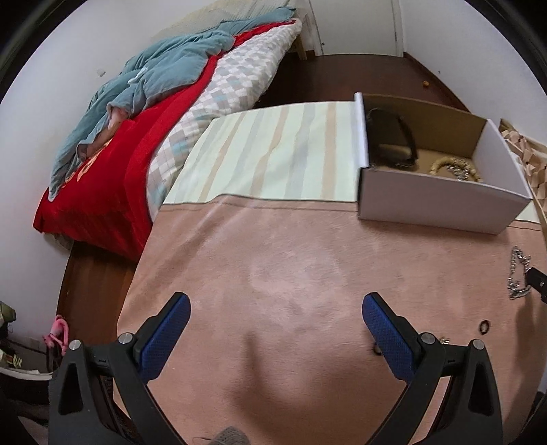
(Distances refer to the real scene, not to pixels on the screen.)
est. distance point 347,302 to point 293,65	208.5 cm
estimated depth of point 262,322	17.0 cm
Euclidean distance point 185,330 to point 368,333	17.1 cm
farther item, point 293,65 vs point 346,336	Point 293,65
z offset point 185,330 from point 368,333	4.0 cm
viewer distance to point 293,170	23.7 cm
